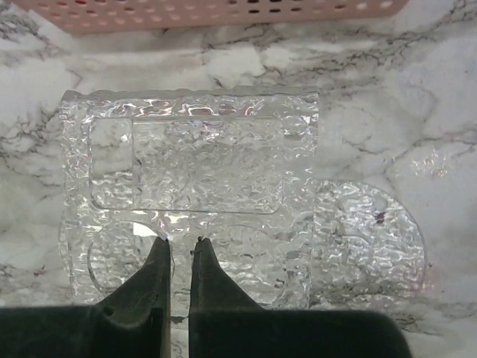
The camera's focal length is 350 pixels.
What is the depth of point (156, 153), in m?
0.14
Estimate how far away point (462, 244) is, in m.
0.25
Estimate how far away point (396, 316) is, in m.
0.26
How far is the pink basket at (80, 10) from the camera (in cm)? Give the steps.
Physical size ~ 26.1 cm
Edge pixels: (34, 10), (397, 10)
Apparent size = 397 - 34 = 363 px
Depth = focal length * physical size / apparent size = 350 * 26.1 / 363 = 25.2 cm
